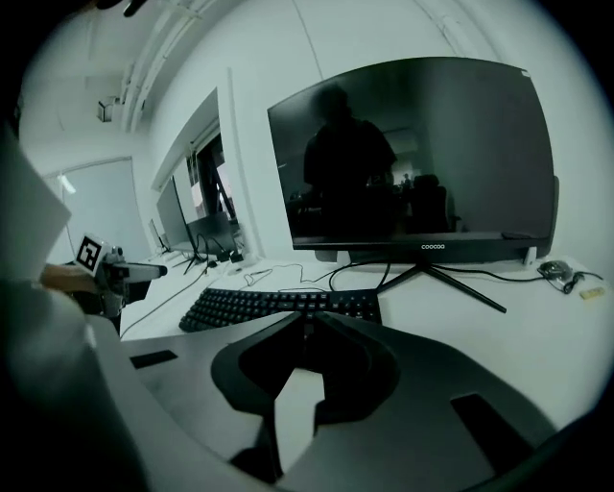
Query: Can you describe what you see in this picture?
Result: A wide-angle view shows a white desk with a black keyboard, a dark monitor reflecting a person, and several cables, with gripper jaws in the foreground.
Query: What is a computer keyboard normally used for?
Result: Typing text and commands
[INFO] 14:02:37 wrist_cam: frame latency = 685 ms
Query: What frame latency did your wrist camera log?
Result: 685 ms
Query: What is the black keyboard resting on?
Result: The black keyboard is on the white desk.
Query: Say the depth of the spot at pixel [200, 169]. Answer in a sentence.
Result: It's about 112.8cm away.
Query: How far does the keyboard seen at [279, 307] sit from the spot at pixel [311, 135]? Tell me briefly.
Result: roughly 34.5cm
